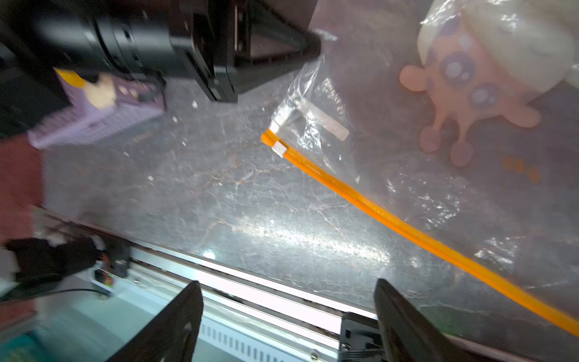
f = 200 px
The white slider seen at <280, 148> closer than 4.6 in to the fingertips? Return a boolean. false
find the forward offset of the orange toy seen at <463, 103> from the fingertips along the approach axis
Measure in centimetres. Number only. 14.8
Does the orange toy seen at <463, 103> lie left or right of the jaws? right
